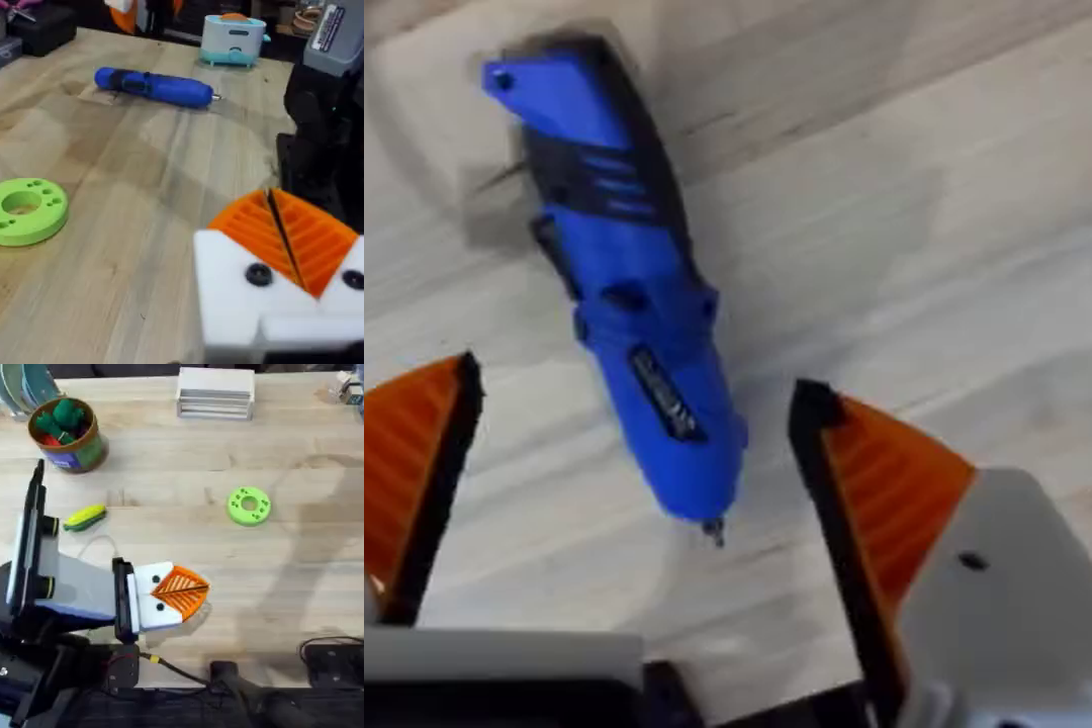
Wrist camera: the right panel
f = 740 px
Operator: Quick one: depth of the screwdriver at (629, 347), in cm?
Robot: The estimated depth of the screwdriver at (629, 347) from the camera is 27.4 cm.
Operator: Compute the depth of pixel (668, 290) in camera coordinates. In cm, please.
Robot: In camera coordinates, pixel (668, 290) has a depth of 27.0 cm.
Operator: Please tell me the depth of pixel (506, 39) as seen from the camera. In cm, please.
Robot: Pixel (506, 39) lies at roughly 25.6 cm from the camera.
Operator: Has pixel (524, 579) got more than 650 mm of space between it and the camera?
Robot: No
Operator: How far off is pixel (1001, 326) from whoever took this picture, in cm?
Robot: The depth of pixel (1001, 326) is 34.9 cm.
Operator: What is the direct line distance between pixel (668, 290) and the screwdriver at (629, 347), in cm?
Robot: The segment joining pixel (668, 290) and the screwdriver at (629, 347) has a length of 2.6 cm.
